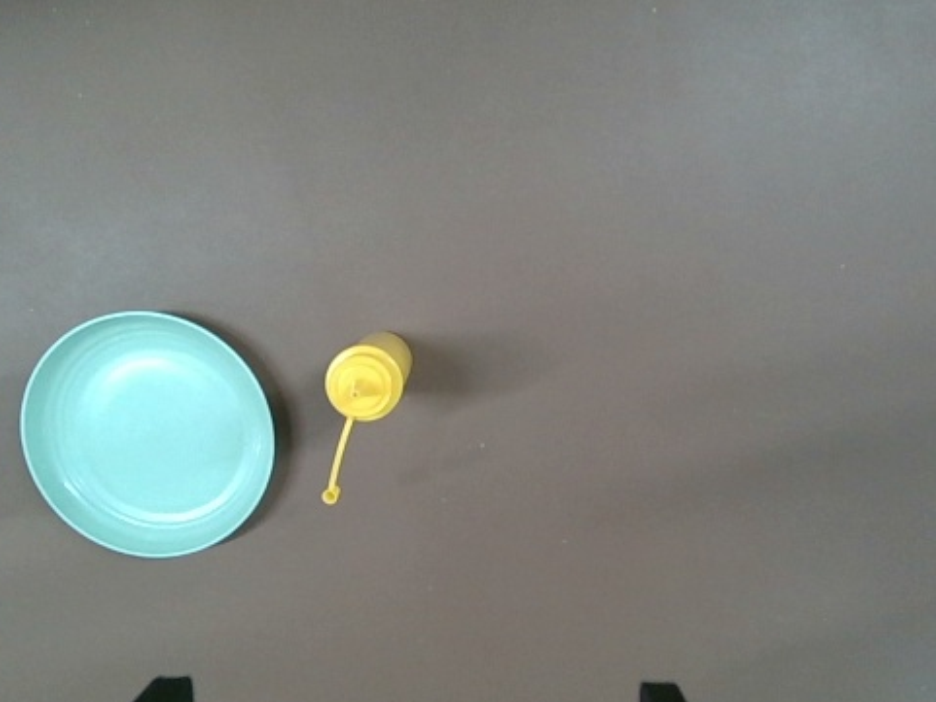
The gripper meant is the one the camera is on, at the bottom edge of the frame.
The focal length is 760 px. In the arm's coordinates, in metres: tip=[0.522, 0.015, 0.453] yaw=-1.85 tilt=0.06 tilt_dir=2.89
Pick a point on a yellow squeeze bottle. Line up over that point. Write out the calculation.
Yellow squeeze bottle: at (366, 376)
Where the gripper would land: (453, 400)
Error right in the picture ≈ -0.050 m
Error up in the picture ≈ 0.038 m
Picture right, in the arm's axes = (cos(yaw), sin(yaw)) = (cos(-1.85), sin(-1.85)) = (-0.276, -0.961)
Picture up, in the arm's axes = (-sin(yaw), cos(yaw)) = (0.961, -0.276)
Move = error right · picture right + error up · picture up = -0.050 · (-0.276, -0.961) + 0.038 · (0.961, -0.276) = (0.050, 0.038) m
Goal = tip + move = (0.522, 0.015) + (0.050, 0.038) = (0.572, 0.053) m
Distance to move = √(0.050² + 0.038²) = 0.063 m
Lined up to begin with (within 0.02 m)? 0.063 ≥ 0.02, so no
